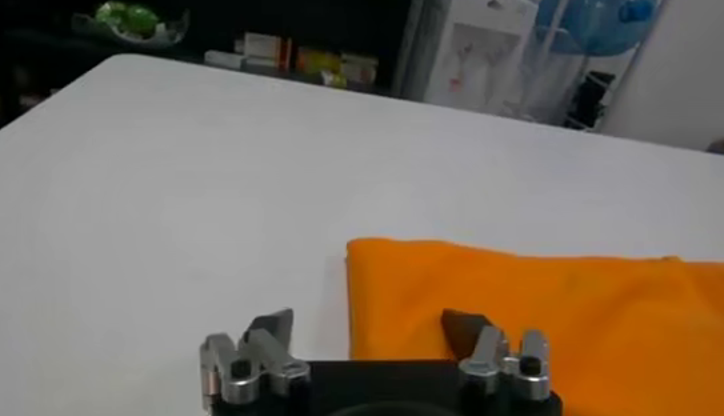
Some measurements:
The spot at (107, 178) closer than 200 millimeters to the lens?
no

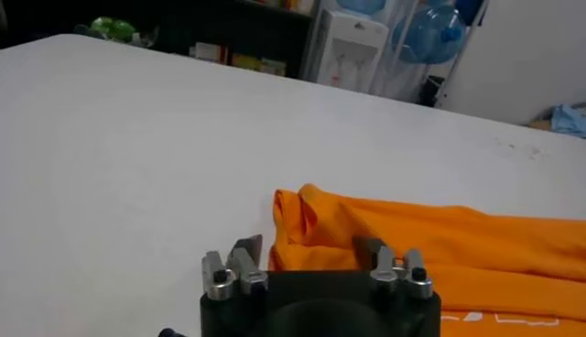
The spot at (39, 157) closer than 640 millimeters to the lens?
yes

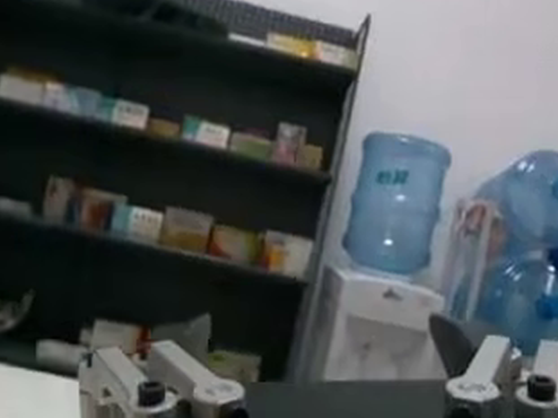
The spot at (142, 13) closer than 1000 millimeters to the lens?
no

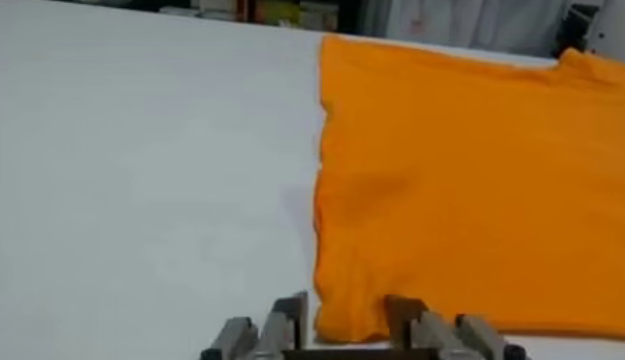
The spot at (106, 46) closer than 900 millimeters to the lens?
yes

